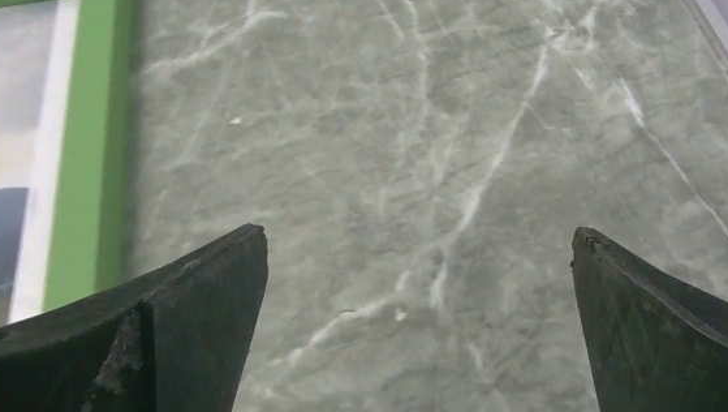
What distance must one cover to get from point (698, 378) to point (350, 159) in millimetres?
221

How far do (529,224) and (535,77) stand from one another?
0.295 feet

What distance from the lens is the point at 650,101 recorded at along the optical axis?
280 mm

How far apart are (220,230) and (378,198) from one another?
74 mm

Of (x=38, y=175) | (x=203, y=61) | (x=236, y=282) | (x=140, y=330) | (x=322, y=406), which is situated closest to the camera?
(x=140, y=330)

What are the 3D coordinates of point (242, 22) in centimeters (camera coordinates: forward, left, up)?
(33.7, 7.0, 10.8)

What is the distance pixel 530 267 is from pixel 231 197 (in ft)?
0.476

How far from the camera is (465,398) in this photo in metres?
0.226

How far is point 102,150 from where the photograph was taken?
11.02 inches

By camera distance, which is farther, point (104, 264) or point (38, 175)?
point (38, 175)

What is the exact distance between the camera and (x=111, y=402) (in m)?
0.088

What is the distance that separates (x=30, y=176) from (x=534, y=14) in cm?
27.7

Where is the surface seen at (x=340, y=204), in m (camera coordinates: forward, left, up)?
(0.274, 0.010, 0.001)

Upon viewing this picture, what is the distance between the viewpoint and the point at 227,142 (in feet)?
0.977

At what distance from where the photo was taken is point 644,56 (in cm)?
29.4

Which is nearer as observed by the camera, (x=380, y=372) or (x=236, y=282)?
(x=236, y=282)

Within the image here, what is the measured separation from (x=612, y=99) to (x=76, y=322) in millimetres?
270

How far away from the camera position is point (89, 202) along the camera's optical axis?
26.8cm

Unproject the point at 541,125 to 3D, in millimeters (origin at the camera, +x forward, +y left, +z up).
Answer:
(281, -92, 41)

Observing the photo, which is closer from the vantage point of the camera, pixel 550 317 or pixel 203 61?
pixel 550 317

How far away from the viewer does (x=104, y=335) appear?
3.40 inches

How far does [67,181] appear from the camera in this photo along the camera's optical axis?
10.87 inches

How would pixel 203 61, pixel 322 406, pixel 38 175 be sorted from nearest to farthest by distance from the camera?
pixel 322 406, pixel 38 175, pixel 203 61
